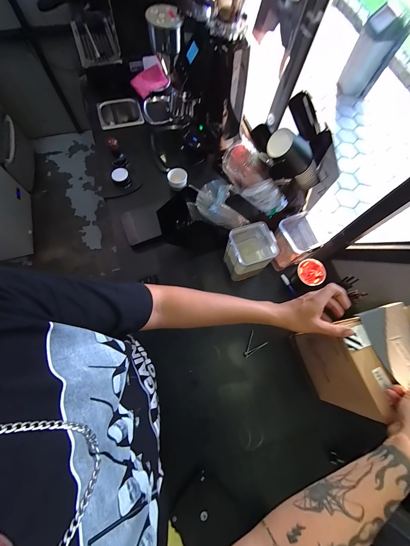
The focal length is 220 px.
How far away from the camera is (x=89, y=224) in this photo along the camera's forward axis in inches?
68.96

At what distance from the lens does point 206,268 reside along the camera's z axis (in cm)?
77.8

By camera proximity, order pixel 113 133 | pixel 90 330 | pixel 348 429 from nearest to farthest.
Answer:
pixel 90 330 < pixel 348 429 < pixel 113 133

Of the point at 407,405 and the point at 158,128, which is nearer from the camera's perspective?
the point at 407,405

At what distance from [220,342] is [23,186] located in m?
1.987

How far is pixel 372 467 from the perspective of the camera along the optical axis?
11.46 inches

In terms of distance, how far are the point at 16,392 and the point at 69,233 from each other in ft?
6.158

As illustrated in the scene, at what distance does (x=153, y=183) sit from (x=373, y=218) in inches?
28.43

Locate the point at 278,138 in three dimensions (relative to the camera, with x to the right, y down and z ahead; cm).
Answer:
(14.5, -26.6, 42.5)

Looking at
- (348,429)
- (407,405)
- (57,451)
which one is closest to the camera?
(57,451)

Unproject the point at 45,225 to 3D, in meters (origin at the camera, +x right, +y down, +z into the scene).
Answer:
(-1.284, -0.387, 1.741)

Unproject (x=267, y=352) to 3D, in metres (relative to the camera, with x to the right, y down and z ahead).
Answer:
(0.190, 0.243, 0.661)

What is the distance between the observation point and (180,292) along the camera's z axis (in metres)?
0.408

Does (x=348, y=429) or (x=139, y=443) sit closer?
(x=139, y=443)

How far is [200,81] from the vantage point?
0.680 metres

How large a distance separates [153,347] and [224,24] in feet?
2.918

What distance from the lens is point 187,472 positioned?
0.513 m

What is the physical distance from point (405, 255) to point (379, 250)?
58 mm

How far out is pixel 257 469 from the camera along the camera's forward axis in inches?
21.19

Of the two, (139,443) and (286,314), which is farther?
(286,314)

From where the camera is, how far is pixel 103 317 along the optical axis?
28.6 cm

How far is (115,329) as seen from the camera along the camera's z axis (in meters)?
0.304

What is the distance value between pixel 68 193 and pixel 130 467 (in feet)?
6.864
